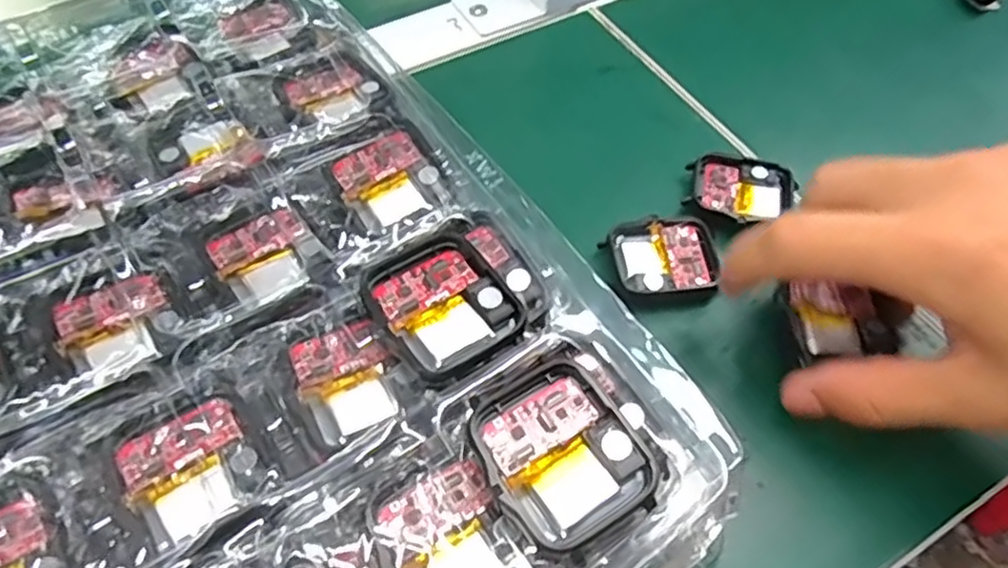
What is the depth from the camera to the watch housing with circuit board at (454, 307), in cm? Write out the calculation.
Opposite edges: (370, 317), (500, 244)
True span parallel to the image plane ≈ 4.5 cm
Apparent span = √((500 - 370)² + (317 - 244)²) = 149 px
Focal length ≈ 680 px
Distance = focal length · true span / apparent span = 680 · 4.5 / 149 = 20.5 cm
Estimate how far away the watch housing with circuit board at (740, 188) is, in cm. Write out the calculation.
Opposite edges: (686, 169), (795, 186)
True span parallel to the image plane ≈ 4.9 cm
Apparent span = √((795 - 686)² + (186 - 169)²) = 110 px
Distance = focal length · true span / apparent span = 680 · 4.9 / 110 = 30.3 cm
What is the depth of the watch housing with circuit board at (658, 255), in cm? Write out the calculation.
Opposite edges: (598, 246), (712, 243)
True span parallel to the image plane ≈ 4.7 cm
Apparent span = √((712 - 598)² + (246 - 243)²) = 114 px
Distance = focal length · true span / apparent span = 680 · 4.7 / 114 = 28.0 cm
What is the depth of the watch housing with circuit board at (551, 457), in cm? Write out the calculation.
Opposite edges: (501, 386), (618, 524)
True span parallel to the image plane ≈ 4.6 cm
Apparent span = √((618 - 501)² + (524 - 386)²) = 181 px
Distance = focal length · true span / apparent span = 680 · 4.6 / 181 = 17.3 cm
